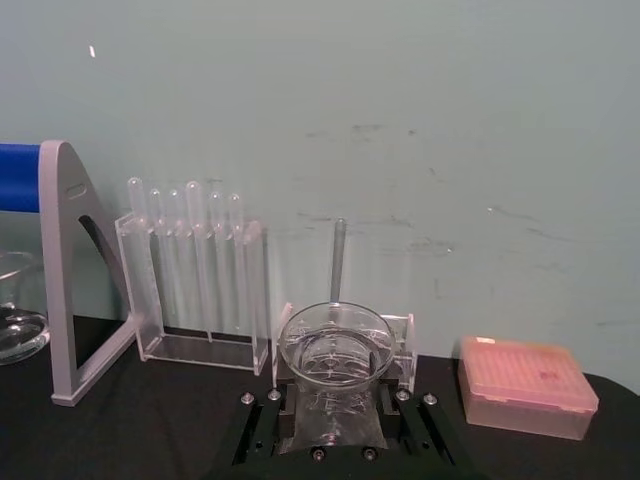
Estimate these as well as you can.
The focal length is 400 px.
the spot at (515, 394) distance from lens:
38.6 cm
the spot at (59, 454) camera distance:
36.8 cm
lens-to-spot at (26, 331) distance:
49.6 cm
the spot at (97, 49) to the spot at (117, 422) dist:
40.2 cm
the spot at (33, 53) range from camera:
44.5 cm
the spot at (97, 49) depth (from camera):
43.1 cm
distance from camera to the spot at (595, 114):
37.5 cm
